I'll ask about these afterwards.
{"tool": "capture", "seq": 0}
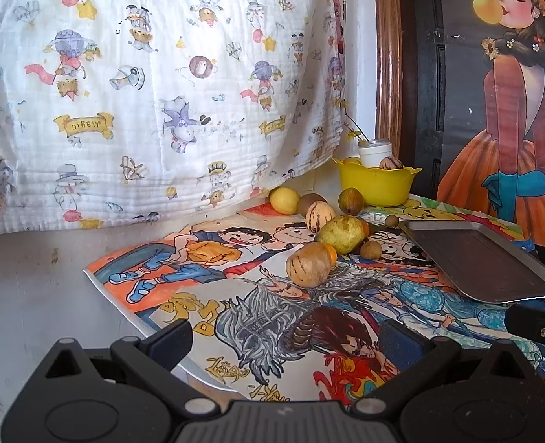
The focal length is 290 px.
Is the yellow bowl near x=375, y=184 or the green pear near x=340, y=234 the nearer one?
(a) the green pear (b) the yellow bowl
a
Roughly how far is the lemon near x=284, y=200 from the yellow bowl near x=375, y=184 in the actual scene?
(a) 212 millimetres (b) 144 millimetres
a
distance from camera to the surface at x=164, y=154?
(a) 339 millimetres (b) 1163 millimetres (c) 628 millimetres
a
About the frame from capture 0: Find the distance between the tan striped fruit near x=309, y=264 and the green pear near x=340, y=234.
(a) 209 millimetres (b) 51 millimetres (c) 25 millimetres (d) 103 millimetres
d
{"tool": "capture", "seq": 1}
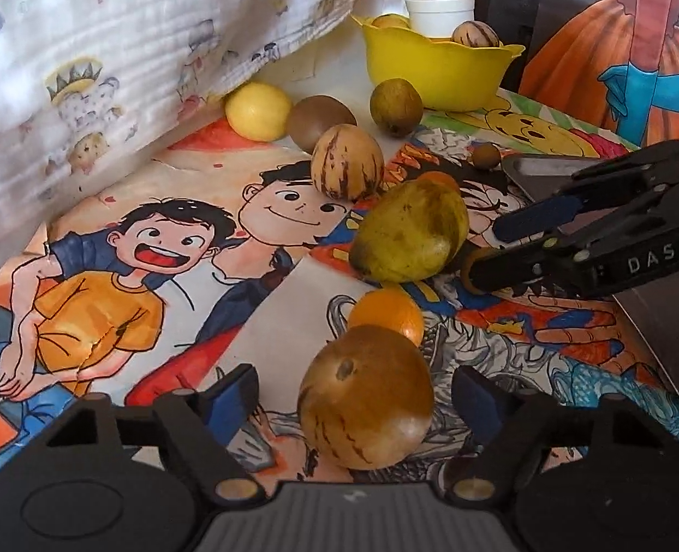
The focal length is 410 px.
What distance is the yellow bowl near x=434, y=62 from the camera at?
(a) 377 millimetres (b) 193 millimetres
a
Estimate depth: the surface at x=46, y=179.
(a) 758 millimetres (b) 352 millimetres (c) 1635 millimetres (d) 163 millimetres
d
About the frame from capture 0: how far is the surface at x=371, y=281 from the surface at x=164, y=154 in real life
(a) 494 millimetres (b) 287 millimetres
b
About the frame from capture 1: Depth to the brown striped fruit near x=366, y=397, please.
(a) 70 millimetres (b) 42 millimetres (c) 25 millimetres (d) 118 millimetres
d
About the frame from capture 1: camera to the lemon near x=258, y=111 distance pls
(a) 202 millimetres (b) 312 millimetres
b
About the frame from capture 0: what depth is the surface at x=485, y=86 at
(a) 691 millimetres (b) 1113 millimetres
a
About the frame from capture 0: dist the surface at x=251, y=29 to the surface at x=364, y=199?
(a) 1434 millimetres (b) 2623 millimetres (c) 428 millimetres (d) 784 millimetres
c
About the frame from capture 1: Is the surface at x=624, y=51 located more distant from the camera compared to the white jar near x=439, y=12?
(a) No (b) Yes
b
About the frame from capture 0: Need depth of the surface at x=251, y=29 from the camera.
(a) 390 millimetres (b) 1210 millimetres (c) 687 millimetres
a
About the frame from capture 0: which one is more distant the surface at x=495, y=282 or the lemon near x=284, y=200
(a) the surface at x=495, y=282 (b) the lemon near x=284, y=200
b
